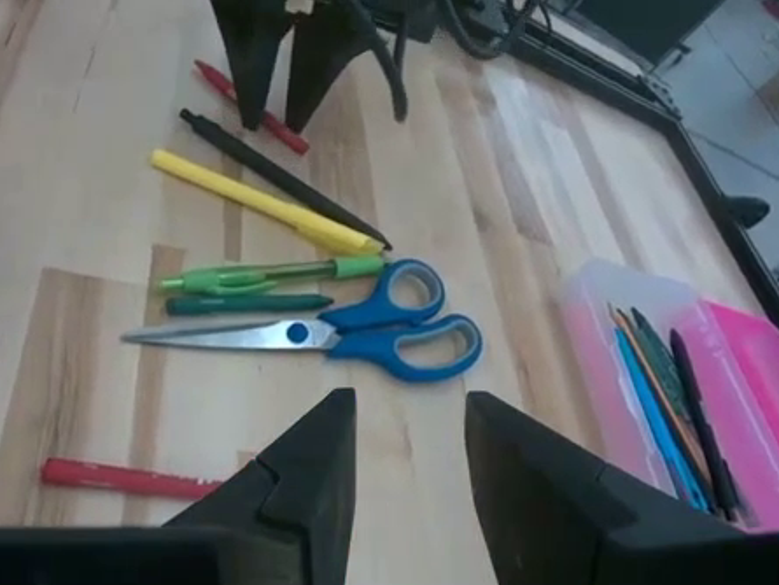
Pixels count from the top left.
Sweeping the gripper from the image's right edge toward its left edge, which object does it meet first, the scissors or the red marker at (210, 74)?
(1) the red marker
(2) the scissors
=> (2) the scissors
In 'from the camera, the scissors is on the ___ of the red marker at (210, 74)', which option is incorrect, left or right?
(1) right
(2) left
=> (2) left
